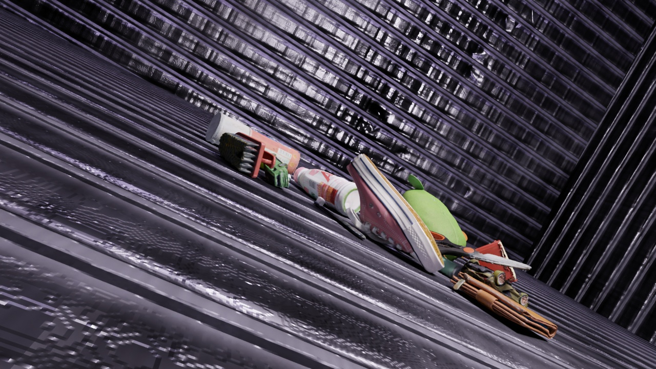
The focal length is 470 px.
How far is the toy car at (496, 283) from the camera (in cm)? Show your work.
Opposite edges: (464, 264), (529, 299)
True size across the view ≈ 13.0 cm
Size in the image = √((529 − 464)² + (299 − 264)²) = 74 px
Distance = focal length × true size ÷ size in the image = 470 × 13.0 ÷ 74 = 82.6 cm
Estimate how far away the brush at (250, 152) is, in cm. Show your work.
Opposite edges: (219, 140), (275, 168)
True size across the view ≈ 11.5 cm
Size in the image = √((275 − 219)² + (168 − 140)²) = 63 px
Distance = focal length × true size ÷ size in the image = 470 × 11.5 ÷ 63 = 85.8 cm
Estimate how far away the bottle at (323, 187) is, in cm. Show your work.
Opposite edges: (295, 170), (360, 209)
True size across the view ≈ 16.1 cm
Size in the image = √((360 − 295)² + (209 − 170)²) = 76 px
Distance = focal length × true size ÷ size in the image = 470 × 16.1 ÷ 76 = 99.6 cm
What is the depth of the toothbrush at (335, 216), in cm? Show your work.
Opposite edges: (316, 199), (362, 239)
True size across the view ≈ 10.7 cm
Size in the image = √((362 − 316)² + (239 − 199)²) = 61 px
Distance = focal length × true size ÷ size in the image = 470 × 10.7 ÷ 61 = 82.4 cm
